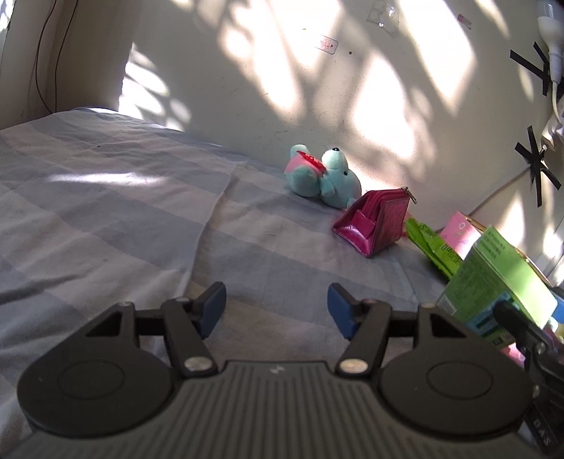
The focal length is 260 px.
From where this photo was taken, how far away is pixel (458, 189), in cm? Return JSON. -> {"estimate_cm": 41.0}
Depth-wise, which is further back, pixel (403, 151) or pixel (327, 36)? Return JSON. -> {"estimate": "pixel (403, 151)"}
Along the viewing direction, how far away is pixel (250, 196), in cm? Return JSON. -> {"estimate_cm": 29.1}
